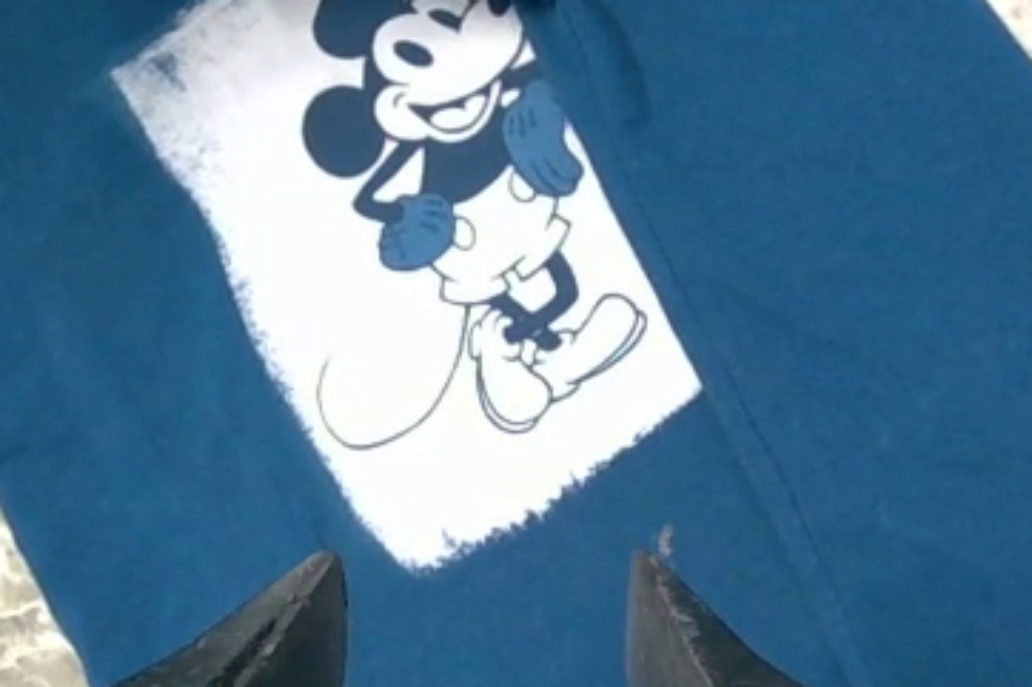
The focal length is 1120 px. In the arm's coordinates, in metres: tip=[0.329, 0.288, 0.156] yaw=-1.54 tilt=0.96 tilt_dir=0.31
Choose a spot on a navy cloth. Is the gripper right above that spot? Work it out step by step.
Navy cloth: pixel (748, 275)
Going straight down, the gripper lands at: (712, 537)
Offset right in the picture ≈ 0.010 m
Offset up in the picture ≈ 0.065 m
Picture right, in the arm's axes = (cos(yaw), sin(yaw)) = (cos(-1.54), sin(-1.54)) = (0.031, -1.000)
Picture up, in the arm's axes = (-sin(yaw), cos(yaw)) = (1.000, 0.031)
Move = offset right * picture right + offset up * picture up = 0.010 * (0.031, -1.000) + 0.065 * (1.000, 0.031) = (0.065, -0.008) m
Goal = tip + move = (0.329, 0.288) + (0.065, -0.008) = (0.394, 0.280) m
Distance to move = sqrt(0.065^2 + (-0.008)^2) = 0.065 m
Lined up (within 0.02 m)? 0.065 >= 0.02, so no
